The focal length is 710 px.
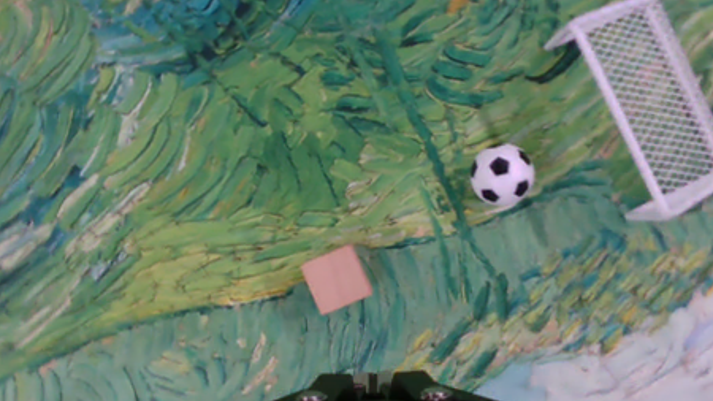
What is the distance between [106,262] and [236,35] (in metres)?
0.153

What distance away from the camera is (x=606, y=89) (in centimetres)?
36.2

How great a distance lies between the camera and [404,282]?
422mm

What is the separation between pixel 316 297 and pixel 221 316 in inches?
2.57

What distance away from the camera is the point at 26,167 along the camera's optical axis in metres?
0.427

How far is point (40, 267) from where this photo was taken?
1.396ft

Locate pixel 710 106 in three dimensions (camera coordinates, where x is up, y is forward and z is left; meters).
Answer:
(0.055, 0.420, -0.210)

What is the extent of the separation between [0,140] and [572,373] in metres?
0.363

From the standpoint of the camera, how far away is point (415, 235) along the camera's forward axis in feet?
1.385

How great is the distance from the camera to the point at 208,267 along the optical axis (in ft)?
1.391

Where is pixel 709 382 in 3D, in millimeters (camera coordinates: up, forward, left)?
(-107, 417, -208)

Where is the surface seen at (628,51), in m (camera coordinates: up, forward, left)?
(0.088, 0.418, -0.160)

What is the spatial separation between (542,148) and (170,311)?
23.9 cm

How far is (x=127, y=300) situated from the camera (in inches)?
16.69

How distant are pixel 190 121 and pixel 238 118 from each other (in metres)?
0.028

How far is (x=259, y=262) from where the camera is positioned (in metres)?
0.424

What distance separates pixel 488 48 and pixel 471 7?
27mm

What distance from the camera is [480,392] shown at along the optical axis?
0.419m
